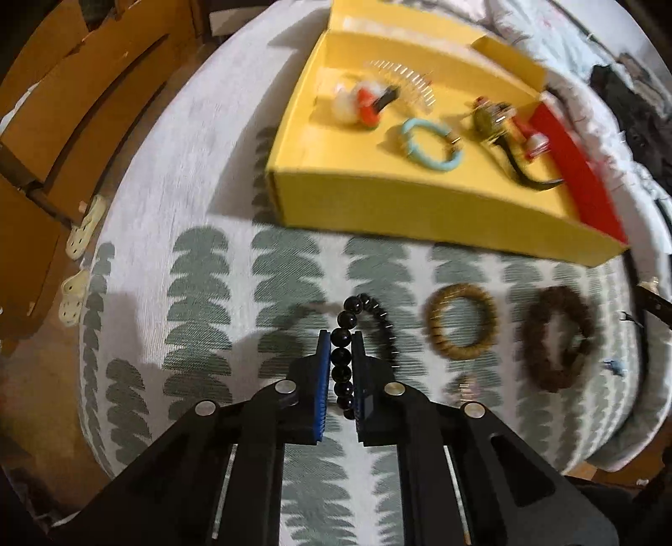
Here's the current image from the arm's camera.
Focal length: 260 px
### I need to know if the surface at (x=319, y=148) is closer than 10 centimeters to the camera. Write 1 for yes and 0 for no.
0

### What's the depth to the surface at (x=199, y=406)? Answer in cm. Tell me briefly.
7 centimeters or so.

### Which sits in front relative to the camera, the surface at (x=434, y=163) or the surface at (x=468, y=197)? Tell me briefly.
Going with the surface at (x=468, y=197).

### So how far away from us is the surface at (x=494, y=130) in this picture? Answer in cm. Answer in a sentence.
The surface at (x=494, y=130) sits about 19 centimeters away.

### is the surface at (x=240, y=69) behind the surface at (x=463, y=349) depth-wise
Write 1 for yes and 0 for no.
1

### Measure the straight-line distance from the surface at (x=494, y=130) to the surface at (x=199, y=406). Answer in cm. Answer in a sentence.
It's about 29 centimeters.

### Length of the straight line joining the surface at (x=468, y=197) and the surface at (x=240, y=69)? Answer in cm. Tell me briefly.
approx 30 centimeters

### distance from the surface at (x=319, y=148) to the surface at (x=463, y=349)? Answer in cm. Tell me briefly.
Roughly 19 centimeters.

